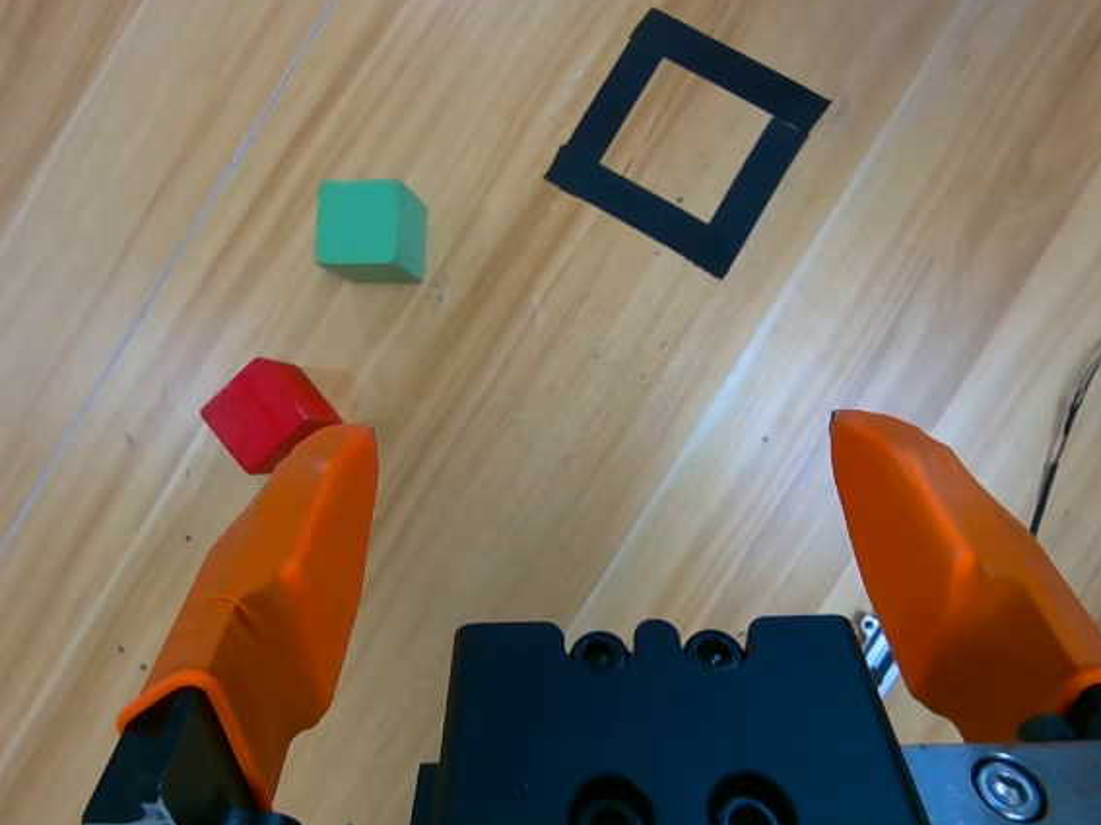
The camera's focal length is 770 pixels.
Query: How wide must the gripper open to fit around the black tape square at [688, 138]?
Result: 4.0 inches
Query: How far is the green cube at [369, 226] from me, looking through this camera?
Result: 13.9 inches
